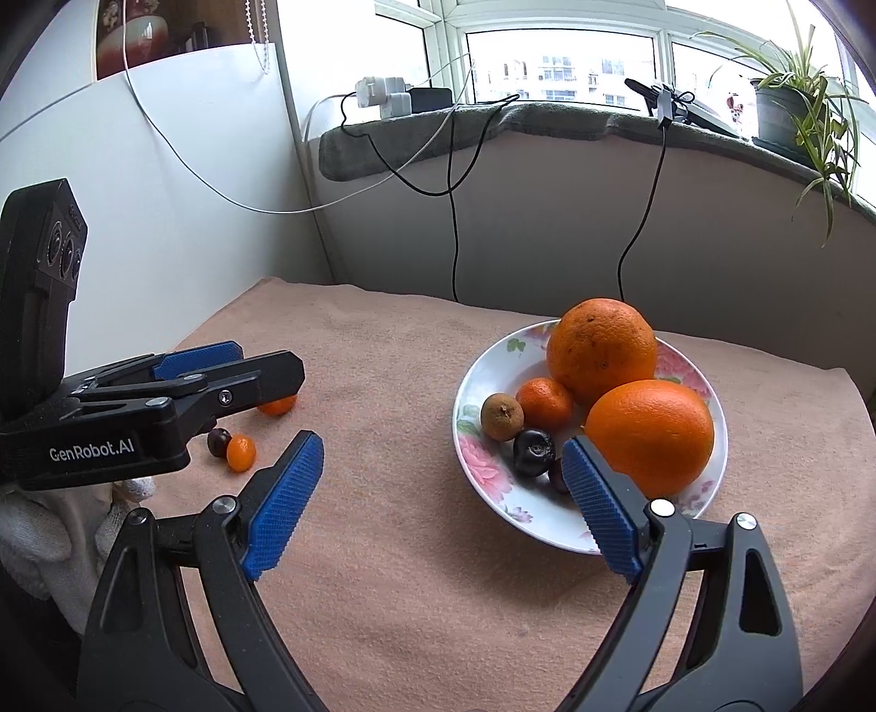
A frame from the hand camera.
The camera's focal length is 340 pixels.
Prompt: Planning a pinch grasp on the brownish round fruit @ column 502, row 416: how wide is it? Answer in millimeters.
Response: Something like 26 millimeters.

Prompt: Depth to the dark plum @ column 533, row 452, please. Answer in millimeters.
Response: I'd say 170 millimeters.

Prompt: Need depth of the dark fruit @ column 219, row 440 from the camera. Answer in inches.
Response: 8.5 inches, roughly.

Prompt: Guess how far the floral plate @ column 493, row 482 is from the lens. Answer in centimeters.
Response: Approximately 16.3 centimeters.

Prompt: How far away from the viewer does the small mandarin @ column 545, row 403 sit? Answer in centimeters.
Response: Depth: 18.8 centimeters.

